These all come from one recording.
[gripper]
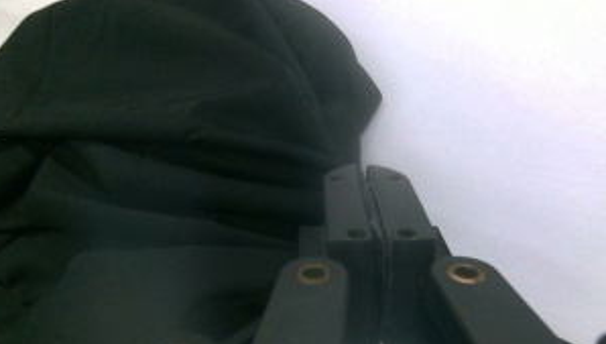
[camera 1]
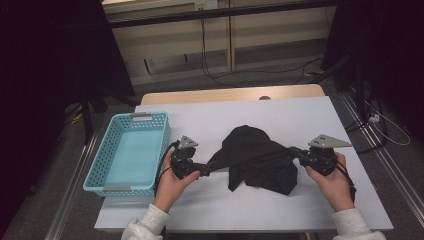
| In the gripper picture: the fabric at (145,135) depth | 17 cm |
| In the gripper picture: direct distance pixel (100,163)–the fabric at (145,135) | 2 cm |
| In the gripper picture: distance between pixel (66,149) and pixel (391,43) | 18 cm |
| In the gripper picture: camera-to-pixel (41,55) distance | 21 cm |
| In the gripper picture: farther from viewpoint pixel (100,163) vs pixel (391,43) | pixel (391,43) |
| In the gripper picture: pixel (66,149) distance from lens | 18 cm |
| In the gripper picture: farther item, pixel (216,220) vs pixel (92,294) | pixel (216,220) |
